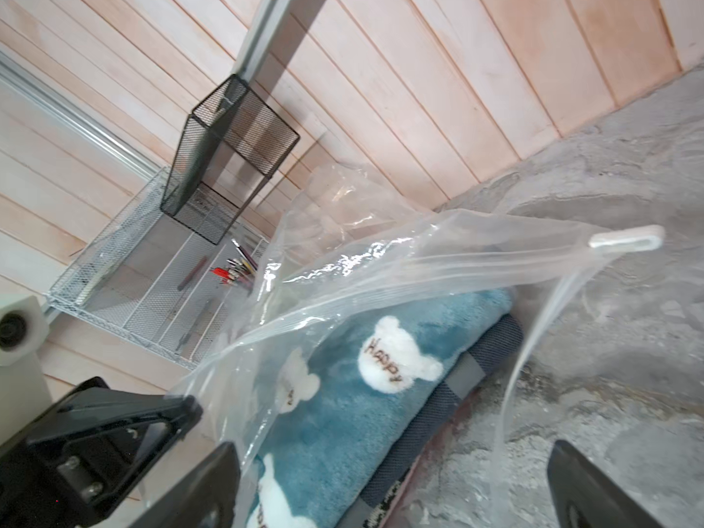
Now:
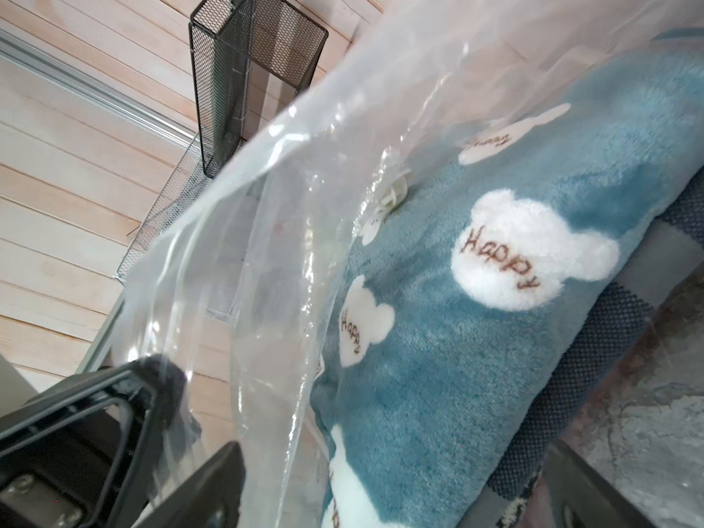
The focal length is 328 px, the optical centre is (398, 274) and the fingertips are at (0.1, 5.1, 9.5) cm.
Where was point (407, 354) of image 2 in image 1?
[324, 411]
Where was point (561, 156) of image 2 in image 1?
[423, 309]
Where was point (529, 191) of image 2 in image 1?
[405, 324]
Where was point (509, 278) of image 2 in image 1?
[386, 374]
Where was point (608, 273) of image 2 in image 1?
[437, 378]
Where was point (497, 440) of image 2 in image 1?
[368, 467]
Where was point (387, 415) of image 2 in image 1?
[305, 448]
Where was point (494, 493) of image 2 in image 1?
[363, 502]
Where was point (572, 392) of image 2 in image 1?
[414, 442]
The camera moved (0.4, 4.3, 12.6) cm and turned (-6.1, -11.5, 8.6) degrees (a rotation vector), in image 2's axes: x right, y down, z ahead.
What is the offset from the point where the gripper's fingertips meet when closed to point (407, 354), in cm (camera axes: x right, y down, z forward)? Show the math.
Match in image 1: (324, 411)
Lens distortion: small, but non-square pixels can throw off triangulation
Depth ≈ 17.3 cm
Right of the camera ≈ 0.5 cm
Down from the camera ≈ 3.9 cm
From the fingertips = (right, down, depth) - fingertips = (0.5, 3.9, 17.3) - (0.1, 5.1, 9.5) = (0.4, -1.2, 7.8) cm
If I closed now, would that point be between the fingertips? no
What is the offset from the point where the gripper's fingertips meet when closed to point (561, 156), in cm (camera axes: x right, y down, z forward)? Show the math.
Match in image 1: (423, 309)
Lens distortion: small, but non-square pixels can throw off triangulation
Depth ≈ 16.3 cm
Right of the camera ≈ 8.2 cm
Down from the camera ≈ -5.5 cm
From the fingertips = (right, down, depth) - fingertips = (8.2, -5.5, 16.3) - (0.1, 5.1, 9.5) = (8.1, -10.6, 6.8) cm
If I closed now, would that point be between the fingertips? no
